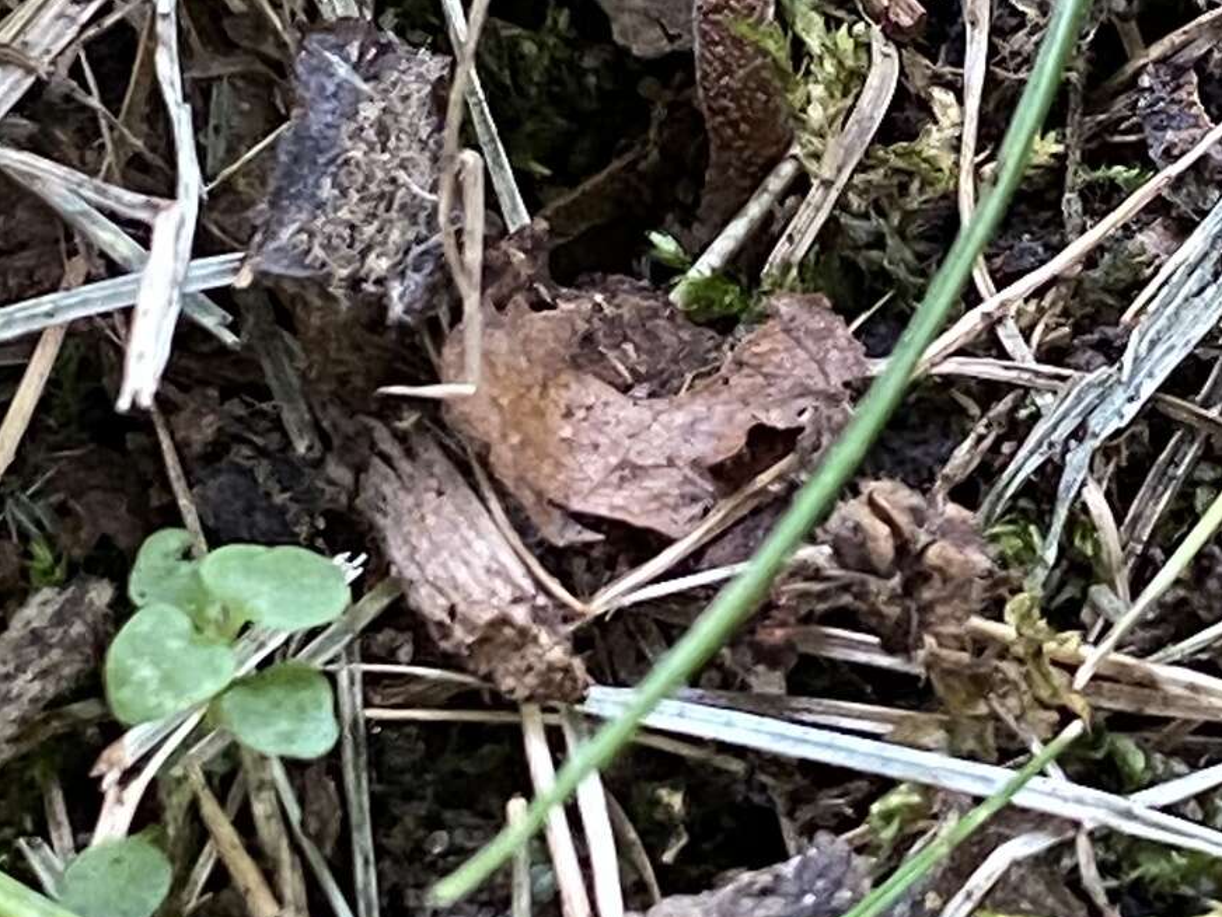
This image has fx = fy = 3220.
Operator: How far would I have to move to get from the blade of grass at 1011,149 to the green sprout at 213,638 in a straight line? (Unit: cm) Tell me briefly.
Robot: roughly 4.1 centimeters
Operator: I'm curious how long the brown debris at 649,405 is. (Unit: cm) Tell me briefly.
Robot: Somewhere around 1.9 centimeters.
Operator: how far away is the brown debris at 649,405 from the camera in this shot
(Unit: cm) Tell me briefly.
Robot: Depth: 15.0 centimeters.
